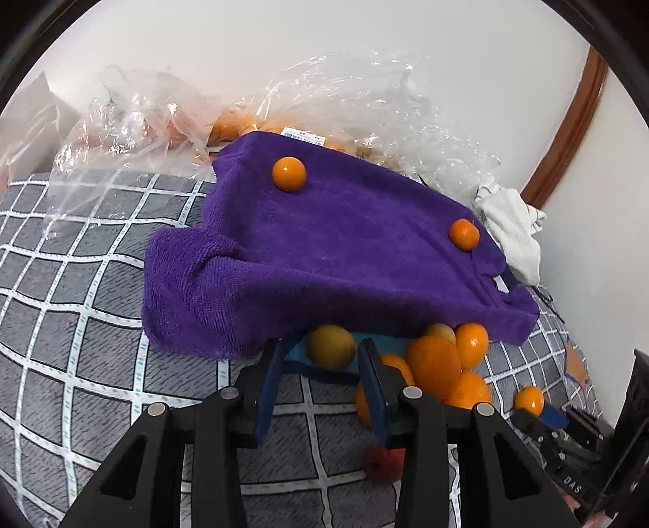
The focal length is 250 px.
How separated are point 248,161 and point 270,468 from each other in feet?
0.70

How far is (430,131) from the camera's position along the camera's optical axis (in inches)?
13.29

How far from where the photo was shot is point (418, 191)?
303 mm

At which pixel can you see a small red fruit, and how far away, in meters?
(379, 463), 0.091 meters

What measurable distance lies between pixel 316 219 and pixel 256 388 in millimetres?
161

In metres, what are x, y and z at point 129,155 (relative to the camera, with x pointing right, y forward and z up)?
(-0.177, 0.158, 0.117)

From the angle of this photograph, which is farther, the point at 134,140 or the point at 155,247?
the point at 134,140

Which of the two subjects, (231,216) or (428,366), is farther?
(231,216)

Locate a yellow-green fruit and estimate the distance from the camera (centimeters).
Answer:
(331,347), 12.2 centimeters

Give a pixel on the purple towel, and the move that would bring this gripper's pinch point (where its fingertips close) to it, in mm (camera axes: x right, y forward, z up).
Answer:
(345, 252), offset (20, 66, 58)

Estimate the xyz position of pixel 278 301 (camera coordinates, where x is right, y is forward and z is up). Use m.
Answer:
(-0.020, 0.115, -0.009)

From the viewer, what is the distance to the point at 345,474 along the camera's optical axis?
3.68 inches

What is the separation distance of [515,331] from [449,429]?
0.22 meters

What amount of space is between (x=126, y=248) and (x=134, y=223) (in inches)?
1.04

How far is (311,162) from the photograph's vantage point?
0.26m

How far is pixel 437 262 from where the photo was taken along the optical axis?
24.2cm

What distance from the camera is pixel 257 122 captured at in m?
0.27

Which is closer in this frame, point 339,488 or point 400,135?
point 339,488

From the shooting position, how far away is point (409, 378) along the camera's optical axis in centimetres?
11.3

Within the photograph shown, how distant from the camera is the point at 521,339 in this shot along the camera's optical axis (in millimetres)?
210
